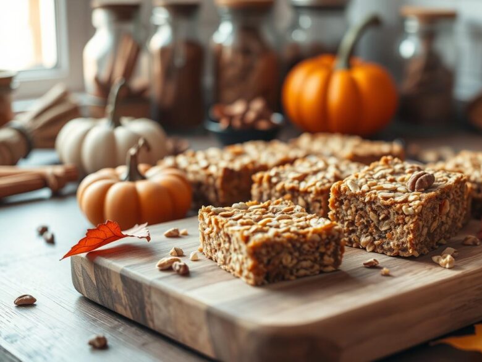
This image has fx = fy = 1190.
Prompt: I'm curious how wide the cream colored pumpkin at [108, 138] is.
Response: 85 millimeters

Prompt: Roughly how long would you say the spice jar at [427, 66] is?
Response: 107 millimeters

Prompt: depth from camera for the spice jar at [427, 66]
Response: 1101 millimeters

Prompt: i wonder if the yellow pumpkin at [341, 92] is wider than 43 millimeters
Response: Yep

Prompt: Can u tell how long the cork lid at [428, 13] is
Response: 51 millimeters

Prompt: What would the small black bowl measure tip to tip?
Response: 60 millimeters

